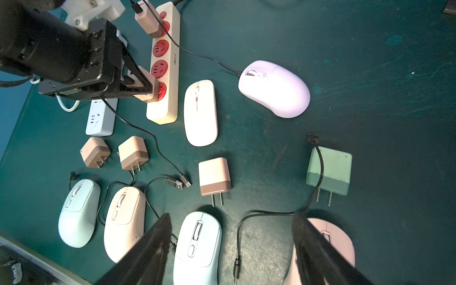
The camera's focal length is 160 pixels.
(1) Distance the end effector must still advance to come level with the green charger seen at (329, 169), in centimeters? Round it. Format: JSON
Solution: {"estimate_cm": 9}
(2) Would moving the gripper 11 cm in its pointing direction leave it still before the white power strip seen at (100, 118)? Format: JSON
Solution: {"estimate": true}
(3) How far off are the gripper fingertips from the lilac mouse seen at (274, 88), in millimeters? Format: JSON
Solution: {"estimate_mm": 189}
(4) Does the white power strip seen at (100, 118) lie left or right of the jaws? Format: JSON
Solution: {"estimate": "left"}
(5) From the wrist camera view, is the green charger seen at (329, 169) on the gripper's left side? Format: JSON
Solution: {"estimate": false}
